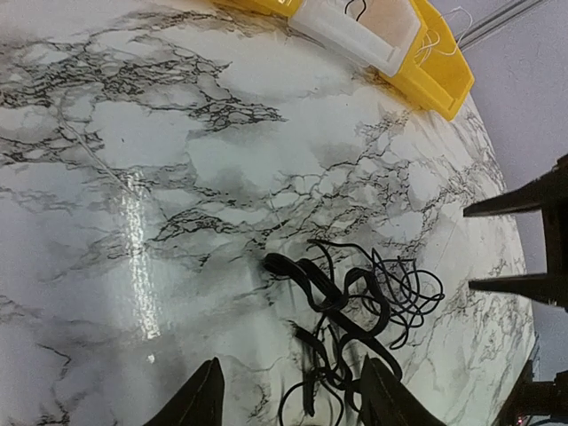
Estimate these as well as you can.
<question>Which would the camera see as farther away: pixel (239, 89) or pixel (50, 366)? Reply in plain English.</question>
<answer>Pixel (239, 89), it's more distant.</answer>
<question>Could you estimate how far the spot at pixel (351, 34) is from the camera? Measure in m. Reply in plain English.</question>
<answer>The depth is 0.228m.</answer>
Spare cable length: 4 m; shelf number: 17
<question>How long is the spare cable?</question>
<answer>4 m</answer>
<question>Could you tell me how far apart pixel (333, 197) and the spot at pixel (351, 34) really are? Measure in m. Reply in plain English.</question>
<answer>Looks like 0.152m.</answer>
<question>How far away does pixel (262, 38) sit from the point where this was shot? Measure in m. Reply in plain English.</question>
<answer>0.216m, roughly.</answer>
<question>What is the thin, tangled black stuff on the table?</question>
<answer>Black cords or straps</answer>
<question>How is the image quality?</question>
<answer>It is somewhat soft and grainy, with a bright glare reflecting off the surface.</answer>
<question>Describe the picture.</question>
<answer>A tangle of black cords lies on a white marble-patterned table, with a yellow and white container at the top and dark gripper fingers at the edges.</answer>
